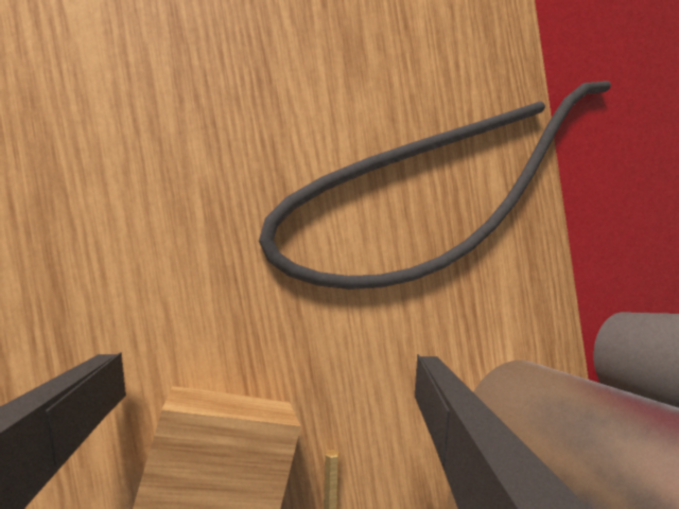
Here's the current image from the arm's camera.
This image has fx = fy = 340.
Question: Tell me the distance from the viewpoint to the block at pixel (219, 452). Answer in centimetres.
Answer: 11.3 cm

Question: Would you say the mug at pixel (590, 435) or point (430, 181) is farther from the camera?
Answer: Point (430, 181)

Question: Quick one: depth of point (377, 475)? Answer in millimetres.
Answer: 155 mm

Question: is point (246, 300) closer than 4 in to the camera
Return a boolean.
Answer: False

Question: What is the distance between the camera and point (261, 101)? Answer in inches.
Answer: 5.7 in

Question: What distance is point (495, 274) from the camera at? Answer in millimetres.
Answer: 180 mm

